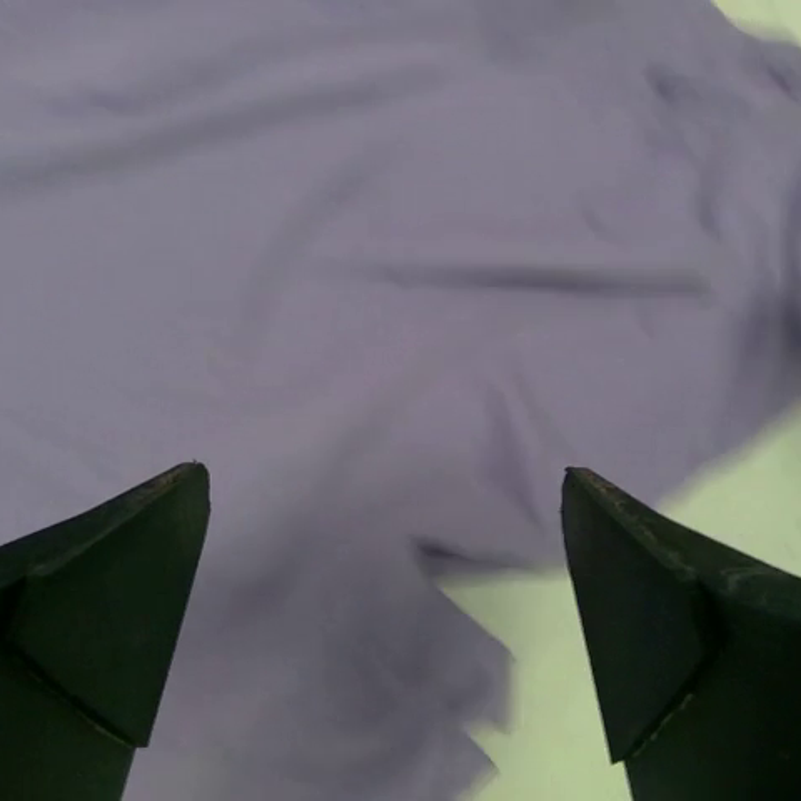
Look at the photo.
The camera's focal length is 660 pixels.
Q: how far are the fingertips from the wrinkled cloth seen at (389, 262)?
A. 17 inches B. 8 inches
B. 8 inches
